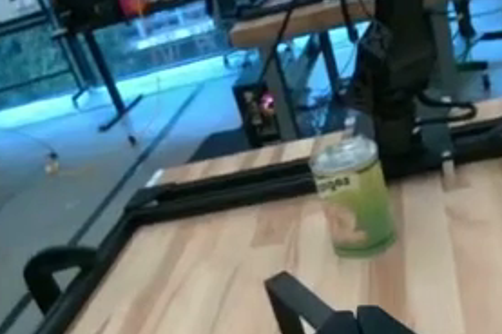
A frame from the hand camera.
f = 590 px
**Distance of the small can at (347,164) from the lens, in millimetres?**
551 millimetres, roughly.

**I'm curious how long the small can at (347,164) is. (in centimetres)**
Around 11.5 centimetres, longest side.

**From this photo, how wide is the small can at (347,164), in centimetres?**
About 6.2 centimetres across.

